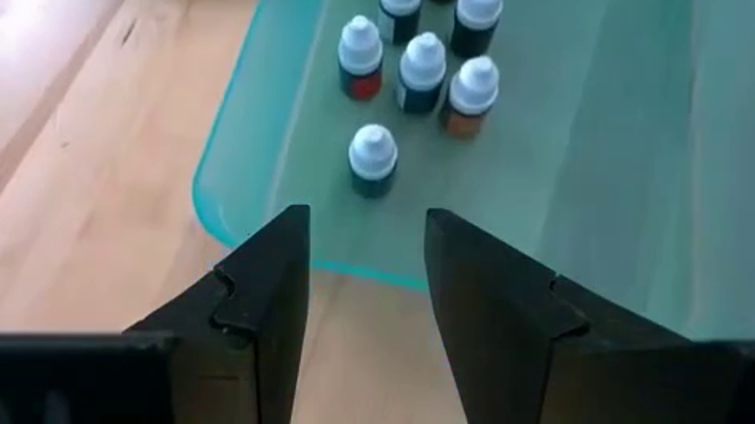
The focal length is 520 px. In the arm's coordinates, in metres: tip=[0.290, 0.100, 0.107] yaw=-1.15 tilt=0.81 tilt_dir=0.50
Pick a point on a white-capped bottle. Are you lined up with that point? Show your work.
White-capped bottle: at (424, 58)
Going straight down, the gripper lands at: (379, 309)
Gap right in the picture ≈ 0.021 m
Gap up in the picture ≈ 0.086 m
Picture right, in the arm's axes = (cos(yaw), sin(yaw)) = (cos(-1.15), sin(-1.15)) = (0.408, -0.913)
Picture up, in the arm's axes = (-sin(yaw), cos(yaw)) = (0.913, 0.408)
Move = gap right · picture right + gap up · picture up = 0.021 · (0.408, -0.913) + 0.086 · (0.913, 0.408) = (0.087, 0.016) m
Goal = tip + move = (0.290, 0.100) + (0.087, 0.016) = (0.377, 0.116) m
Length of the move = √(0.087² + 0.016²) = 0.088 m
Lined up (within 0.02 m)? 0.088 ≥ 0.02, so no
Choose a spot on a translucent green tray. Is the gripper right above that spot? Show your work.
Translucent green tray: at (666, 50)
Going straight down, the gripper lands at: (379, 309)
Gap right in the picture ≈ 0.135 m
Gap up in the picture ≈ 0.109 m
Picture right, in the arm's axes = (cos(yaw), sin(yaw)) = (cos(-1.15), sin(-1.15)) = (0.408, -0.913)
Picture up, in the arm's axes = (-sin(yaw), cos(yaw)) = (0.913, 0.408)
Move = gap right · picture right + gap up · picture up = 0.135 · (0.408, -0.913) + 0.109 · (0.913, 0.408) = (0.155, -0.079) m
Goal = tip + move = (0.290, 0.100) + (0.155, -0.079) = (0.445, 0.021) m
Length of the move = √(0.155² + (-0.079)²) = 0.174 m
Lined up (within 0.02 m)? 0.174 ≥ 0.02, so no
